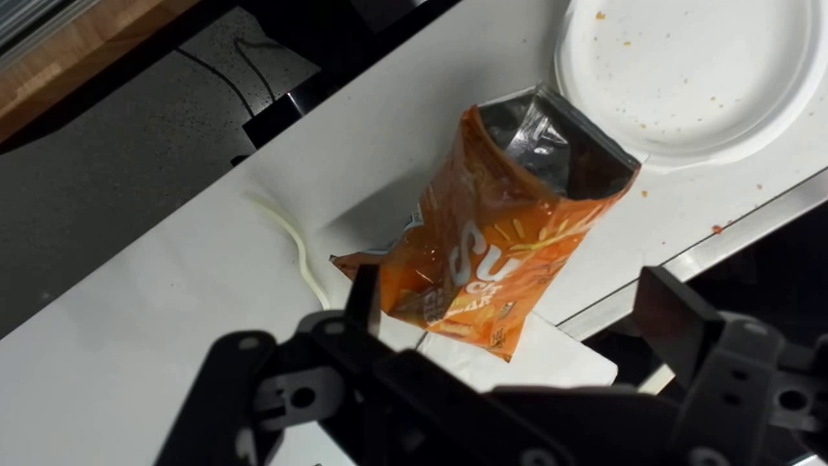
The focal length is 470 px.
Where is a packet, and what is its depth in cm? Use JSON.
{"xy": [507, 170], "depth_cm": 19.0}
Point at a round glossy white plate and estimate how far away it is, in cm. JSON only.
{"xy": [691, 73], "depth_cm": 27.6}
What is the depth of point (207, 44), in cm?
115.4
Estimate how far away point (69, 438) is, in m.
0.350
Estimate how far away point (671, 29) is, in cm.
27.2
